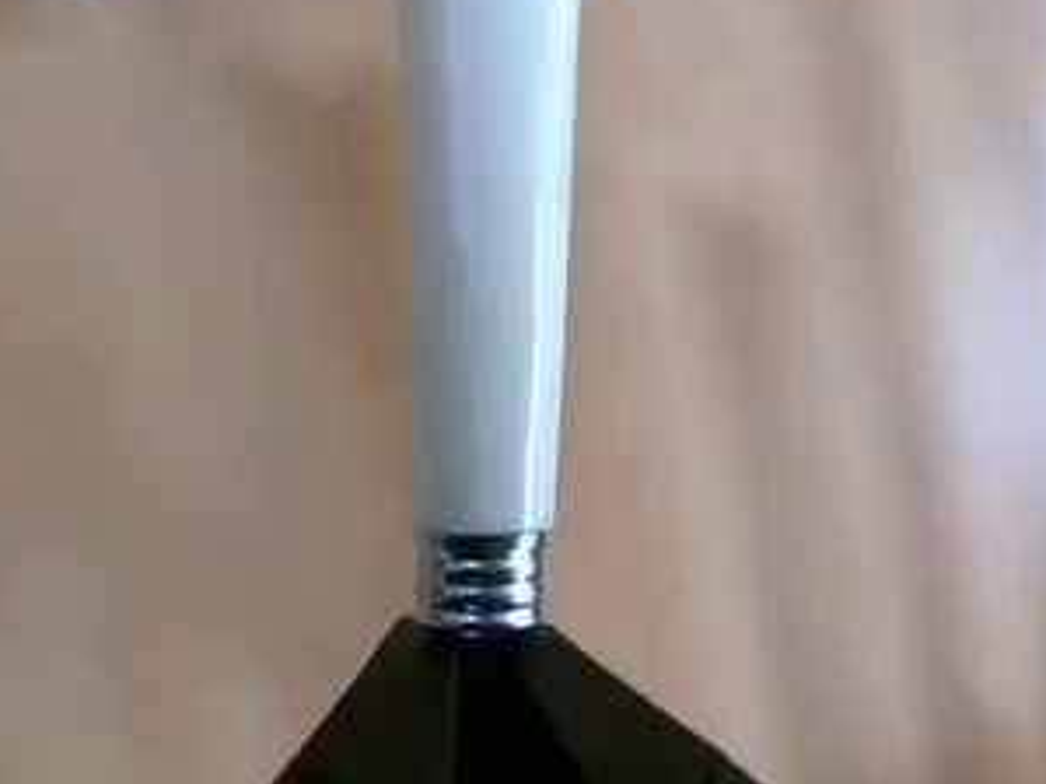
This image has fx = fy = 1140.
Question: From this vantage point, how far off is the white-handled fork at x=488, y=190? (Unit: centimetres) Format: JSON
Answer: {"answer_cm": 9.8}

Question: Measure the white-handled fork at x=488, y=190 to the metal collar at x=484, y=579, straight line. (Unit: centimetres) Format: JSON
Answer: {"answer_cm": 3.4}

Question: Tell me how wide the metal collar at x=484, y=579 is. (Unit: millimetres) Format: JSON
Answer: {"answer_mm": 11}

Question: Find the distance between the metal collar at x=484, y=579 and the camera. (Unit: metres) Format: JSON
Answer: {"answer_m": 0.101}

